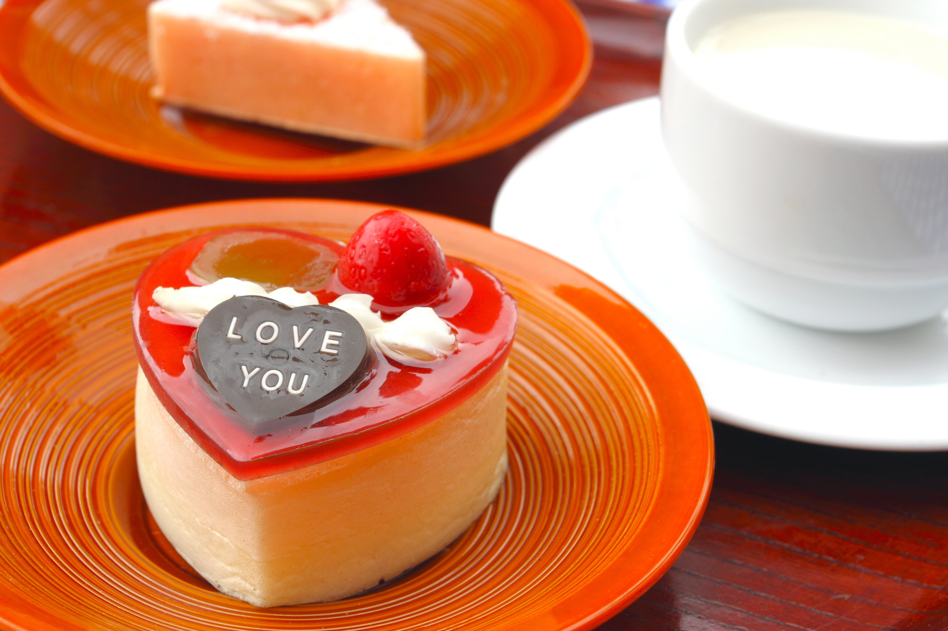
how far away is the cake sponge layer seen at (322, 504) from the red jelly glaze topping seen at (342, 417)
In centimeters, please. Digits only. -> 2.0
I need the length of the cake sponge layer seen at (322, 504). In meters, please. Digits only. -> 0.070
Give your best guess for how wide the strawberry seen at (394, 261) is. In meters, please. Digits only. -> 0.022
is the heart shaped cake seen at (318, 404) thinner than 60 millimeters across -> nope
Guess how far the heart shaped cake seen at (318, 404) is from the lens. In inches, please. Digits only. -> 10.8
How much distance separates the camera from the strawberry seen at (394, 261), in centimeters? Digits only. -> 30.0
